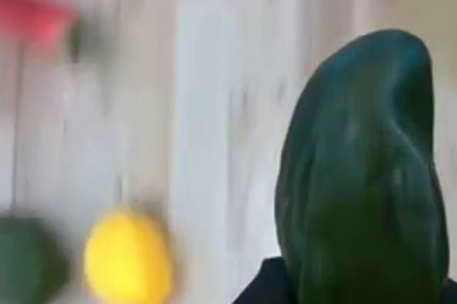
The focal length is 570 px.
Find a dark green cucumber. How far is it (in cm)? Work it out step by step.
Position in the image: (361, 218)
Opposite edges: (288, 271), (449, 261)
Apparent size = √((449 - 288)² + (271 - 261)²) = 161 px
Real size ≈ 2.4 cm
Depth = focal length × real size / apparent size = 570 × 2.4 / 161 = 8.5 cm
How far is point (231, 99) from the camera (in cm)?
39.9
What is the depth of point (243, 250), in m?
0.390
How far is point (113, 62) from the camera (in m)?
0.423
